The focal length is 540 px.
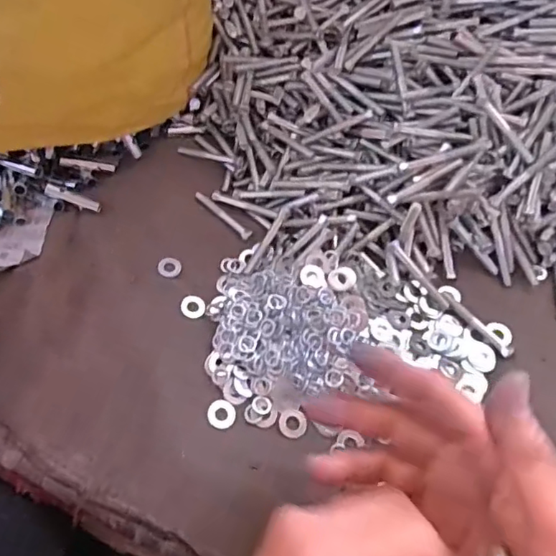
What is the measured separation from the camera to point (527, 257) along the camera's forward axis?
416 millimetres

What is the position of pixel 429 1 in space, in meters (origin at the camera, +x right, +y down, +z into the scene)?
(0.122, -0.224, 0.431)

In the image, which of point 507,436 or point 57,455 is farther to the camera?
point 57,455

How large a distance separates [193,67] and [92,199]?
0.138 m

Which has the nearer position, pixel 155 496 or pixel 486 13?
pixel 155 496

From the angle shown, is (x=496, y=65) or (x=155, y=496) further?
(x=496, y=65)

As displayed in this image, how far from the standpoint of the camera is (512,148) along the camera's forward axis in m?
0.394

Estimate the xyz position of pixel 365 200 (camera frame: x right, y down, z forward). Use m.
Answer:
(0.065, -0.060, 0.415)

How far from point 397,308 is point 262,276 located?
0.315ft

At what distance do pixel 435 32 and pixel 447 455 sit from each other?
1.032 feet

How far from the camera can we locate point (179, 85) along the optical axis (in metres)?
0.428

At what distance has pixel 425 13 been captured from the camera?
42.8 cm

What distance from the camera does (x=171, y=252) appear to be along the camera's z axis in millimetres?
401

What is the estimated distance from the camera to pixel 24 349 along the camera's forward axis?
33.9 centimetres

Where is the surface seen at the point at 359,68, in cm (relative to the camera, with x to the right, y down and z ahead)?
(6.5, -16.9, 42.9)

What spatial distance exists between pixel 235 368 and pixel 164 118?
22.0 cm

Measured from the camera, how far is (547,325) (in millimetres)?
397

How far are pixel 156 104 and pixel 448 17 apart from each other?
0.245m

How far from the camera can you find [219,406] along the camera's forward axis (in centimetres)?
35.1

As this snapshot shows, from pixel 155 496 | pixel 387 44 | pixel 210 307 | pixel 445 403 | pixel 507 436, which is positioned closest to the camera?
pixel 507 436

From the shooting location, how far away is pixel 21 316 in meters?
0.352

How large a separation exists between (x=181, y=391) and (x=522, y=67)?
336mm

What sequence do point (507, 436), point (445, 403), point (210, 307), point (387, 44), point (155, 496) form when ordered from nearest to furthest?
point (507, 436), point (445, 403), point (155, 496), point (210, 307), point (387, 44)
